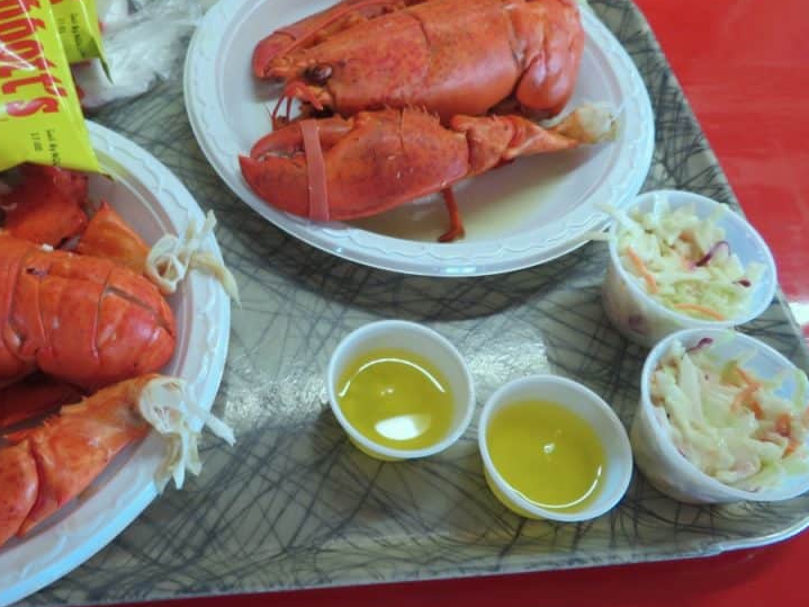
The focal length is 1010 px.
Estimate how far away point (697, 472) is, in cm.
37.9
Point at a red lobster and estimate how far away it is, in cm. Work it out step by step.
Position in the image: (416, 97)
Edge pixels: (243, 159), (582, 41)
Apparent size = sqrt((582 - 243)^2 + (159 - 41)^2) = 359 px
Physical size: about 17.7 cm
Distance from the camera = focal length * physical size / apparent size = 1010 * 17.7 / 359 = 49.8 cm
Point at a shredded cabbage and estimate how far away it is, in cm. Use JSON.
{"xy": [733, 418], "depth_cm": 39.5}
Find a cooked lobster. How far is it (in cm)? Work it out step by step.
Position in the image: (395, 159)
Edge pixels: (246, 179), (605, 127)
Apparent size = sqrt((605 - 246)^2 + (179 - 127)^2) = 363 px
Physical size: about 16.4 cm
Distance from the camera = focal length * physical size / apparent size = 1010 * 16.4 / 363 = 45.6 cm
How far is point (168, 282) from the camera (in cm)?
41.5
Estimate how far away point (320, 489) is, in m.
0.40
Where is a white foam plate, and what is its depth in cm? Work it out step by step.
Position in the image: (492, 198)
Edge pixels: (198, 28), (623, 202)
Apparent size = sqrt((623 - 198)^2 + (202 - 28)^2) = 459 px
Physical size: about 23.0 cm
Distance from the camera = focal length * physical size / apparent size = 1010 * 23.0 / 459 = 50.6 cm
